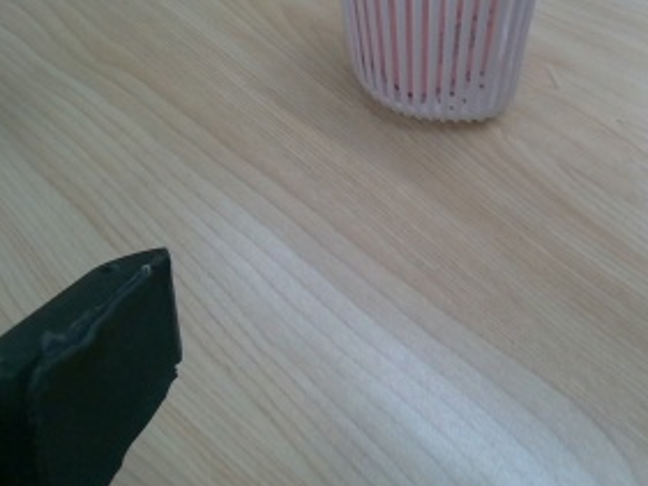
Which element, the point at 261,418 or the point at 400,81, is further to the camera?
the point at 400,81

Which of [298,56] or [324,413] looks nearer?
[324,413]

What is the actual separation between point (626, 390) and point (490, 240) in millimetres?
79

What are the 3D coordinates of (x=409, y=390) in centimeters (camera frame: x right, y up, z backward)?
(3.2, -5.5, -18.4)

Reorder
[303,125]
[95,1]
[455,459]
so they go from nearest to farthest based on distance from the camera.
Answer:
[455,459] → [303,125] → [95,1]

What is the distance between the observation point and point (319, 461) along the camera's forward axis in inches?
6.87

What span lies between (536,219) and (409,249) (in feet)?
0.199

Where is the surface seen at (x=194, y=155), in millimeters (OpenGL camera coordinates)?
(-65, 45, -265)

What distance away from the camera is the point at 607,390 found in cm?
17.4

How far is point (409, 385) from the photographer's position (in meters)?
0.185

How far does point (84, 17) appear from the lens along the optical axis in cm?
35.0

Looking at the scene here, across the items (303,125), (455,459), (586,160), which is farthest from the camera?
(303,125)

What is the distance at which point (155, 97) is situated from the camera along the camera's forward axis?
0.295 metres

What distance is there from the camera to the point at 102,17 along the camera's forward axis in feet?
1.140

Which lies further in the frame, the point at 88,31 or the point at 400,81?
the point at 88,31

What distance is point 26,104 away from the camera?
0.303 m

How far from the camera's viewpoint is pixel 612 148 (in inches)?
9.40

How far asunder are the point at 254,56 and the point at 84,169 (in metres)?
0.117

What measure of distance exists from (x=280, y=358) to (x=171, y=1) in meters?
0.275

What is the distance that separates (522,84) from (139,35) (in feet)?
0.790

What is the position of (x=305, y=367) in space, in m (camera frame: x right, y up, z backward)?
(-0.006, -0.048, -0.194)

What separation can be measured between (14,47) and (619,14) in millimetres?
387

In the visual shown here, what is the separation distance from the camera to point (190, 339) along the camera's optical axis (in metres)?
0.206
